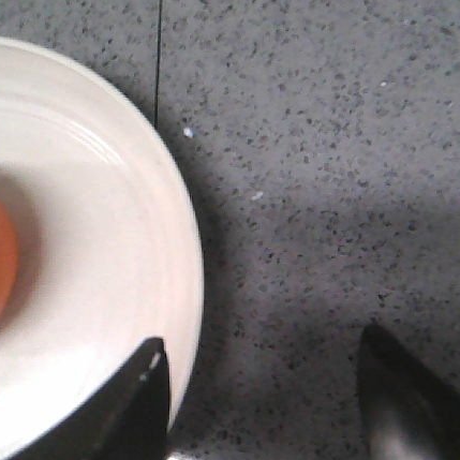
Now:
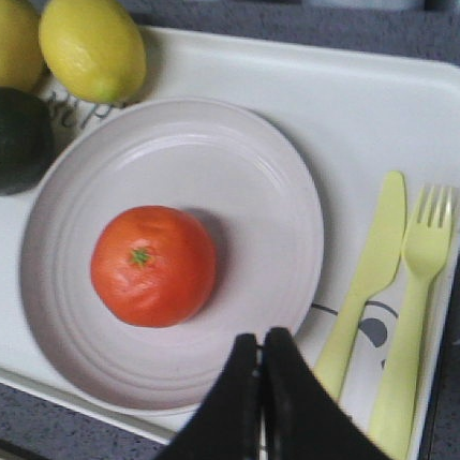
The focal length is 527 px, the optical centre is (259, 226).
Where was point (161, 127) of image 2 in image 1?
out of view
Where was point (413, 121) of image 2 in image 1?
out of view
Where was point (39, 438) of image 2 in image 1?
out of view
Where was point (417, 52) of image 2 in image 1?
out of view
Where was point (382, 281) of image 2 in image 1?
out of view
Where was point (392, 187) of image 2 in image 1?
out of view
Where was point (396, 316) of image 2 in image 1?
out of view
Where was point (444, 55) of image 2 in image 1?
out of view
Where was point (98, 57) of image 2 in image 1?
out of view
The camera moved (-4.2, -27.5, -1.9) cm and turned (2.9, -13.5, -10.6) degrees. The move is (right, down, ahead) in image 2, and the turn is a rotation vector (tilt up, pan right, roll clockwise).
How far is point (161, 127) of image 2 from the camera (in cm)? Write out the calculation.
In image 1: out of view, so can't triangulate
Depth by eye ≈ 37.3 cm
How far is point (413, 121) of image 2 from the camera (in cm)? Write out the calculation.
In image 1: out of view, so can't triangulate
Depth by eye ≈ 33.5 cm
